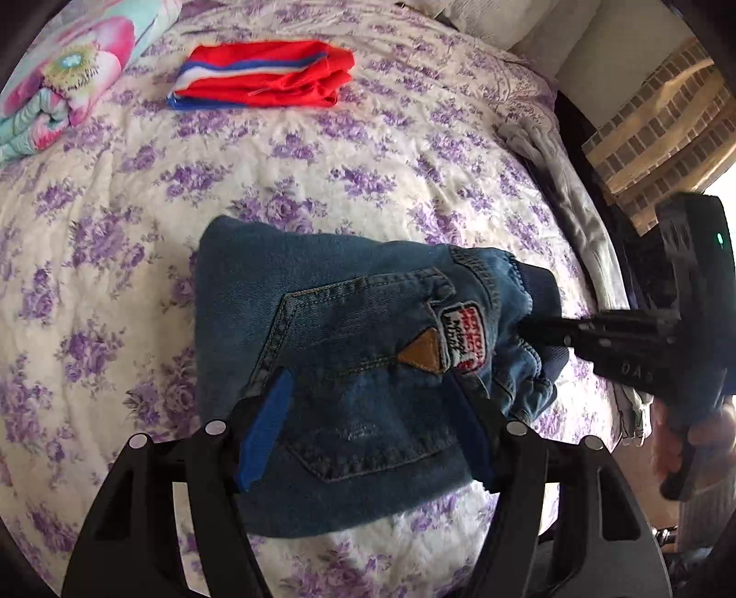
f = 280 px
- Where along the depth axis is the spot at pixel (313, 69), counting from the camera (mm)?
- 243 mm
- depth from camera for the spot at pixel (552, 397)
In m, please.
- 0.182 m
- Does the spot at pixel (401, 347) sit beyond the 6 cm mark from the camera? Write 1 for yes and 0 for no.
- 1
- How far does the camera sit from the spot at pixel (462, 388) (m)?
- 0.098 m
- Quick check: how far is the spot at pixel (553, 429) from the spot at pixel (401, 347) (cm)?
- 24.0 cm
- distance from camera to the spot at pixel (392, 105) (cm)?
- 33.6 cm
